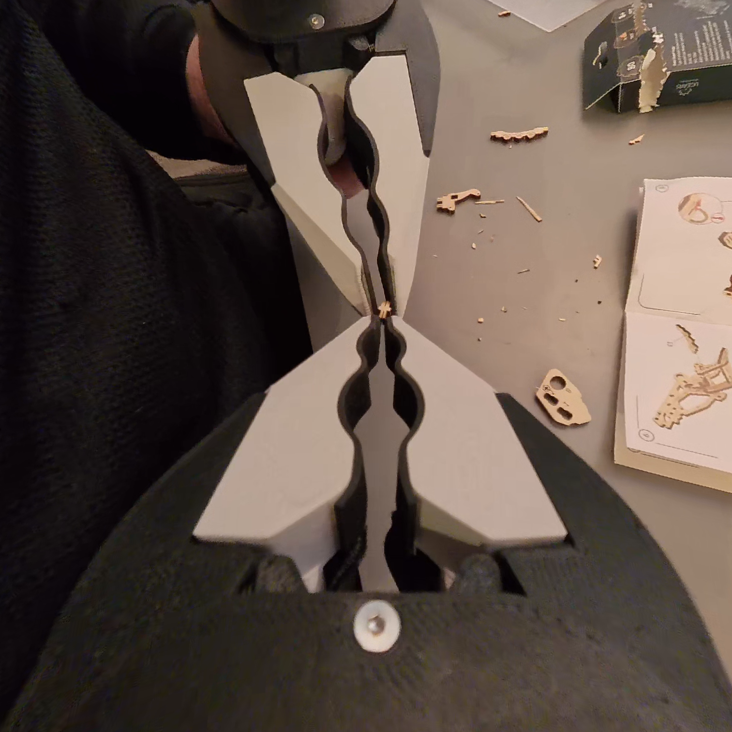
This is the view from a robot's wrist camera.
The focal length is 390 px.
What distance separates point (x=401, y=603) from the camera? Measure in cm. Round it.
5 cm
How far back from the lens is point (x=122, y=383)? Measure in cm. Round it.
15 cm
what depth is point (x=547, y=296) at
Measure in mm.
233 mm
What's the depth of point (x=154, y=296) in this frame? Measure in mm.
172 mm
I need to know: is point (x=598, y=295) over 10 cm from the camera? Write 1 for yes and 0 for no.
1
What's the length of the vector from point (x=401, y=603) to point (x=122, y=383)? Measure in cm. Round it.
14 cm
